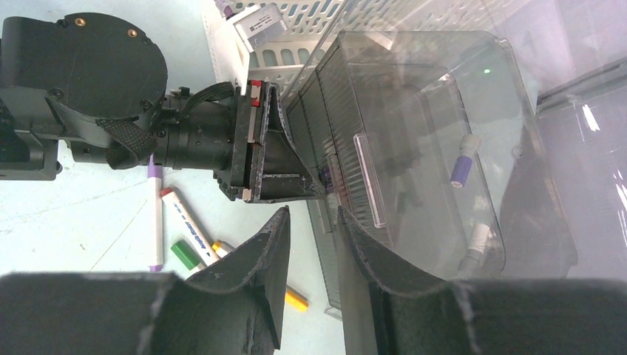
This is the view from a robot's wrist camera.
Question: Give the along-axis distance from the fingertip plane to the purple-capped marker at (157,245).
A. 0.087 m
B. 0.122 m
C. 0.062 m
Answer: C.

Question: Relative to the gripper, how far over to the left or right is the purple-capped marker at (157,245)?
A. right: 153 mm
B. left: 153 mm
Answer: B.

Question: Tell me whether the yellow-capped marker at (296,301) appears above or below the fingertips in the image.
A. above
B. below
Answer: B.

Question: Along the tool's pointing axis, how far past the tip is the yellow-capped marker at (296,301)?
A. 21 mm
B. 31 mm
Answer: B.

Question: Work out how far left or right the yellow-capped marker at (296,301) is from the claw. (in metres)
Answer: Left: 0.019 m

